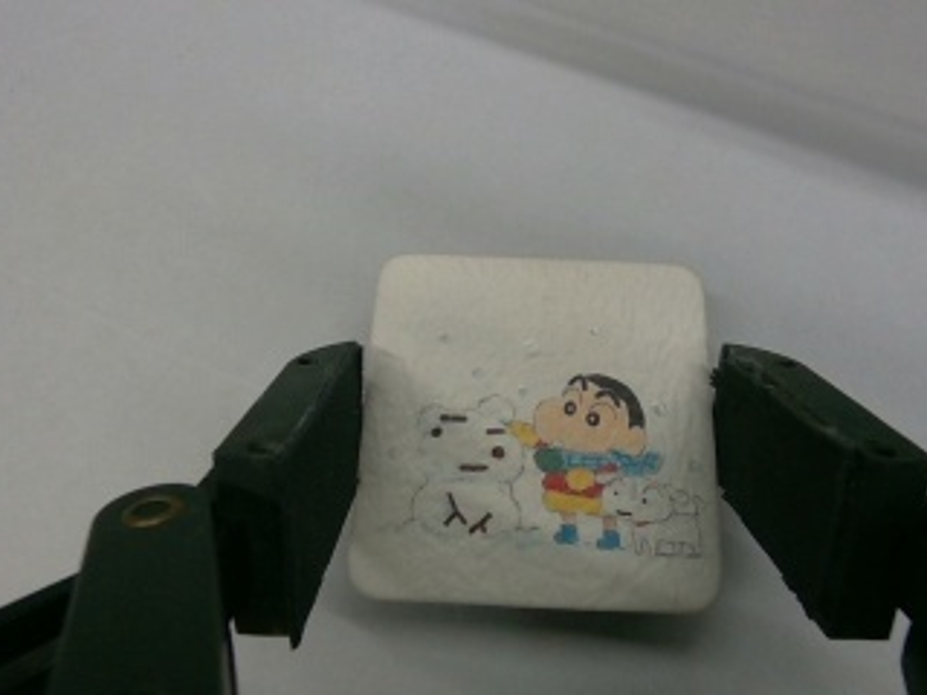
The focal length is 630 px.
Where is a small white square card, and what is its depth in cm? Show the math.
Location: (537, 499)
Edges: (365, 425), (710, 441)
Size in the image = √((710 − 365)² + (441 − 425)²) = 345 px
Real size ≈ 5.1 cm
Distance from the camera = focal length × real size ÷ size in the image = 630 × 5.1 ÷ 345 = 9.3 cm
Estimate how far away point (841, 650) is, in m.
0.101
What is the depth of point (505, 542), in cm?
8.8
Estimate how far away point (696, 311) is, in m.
0.098
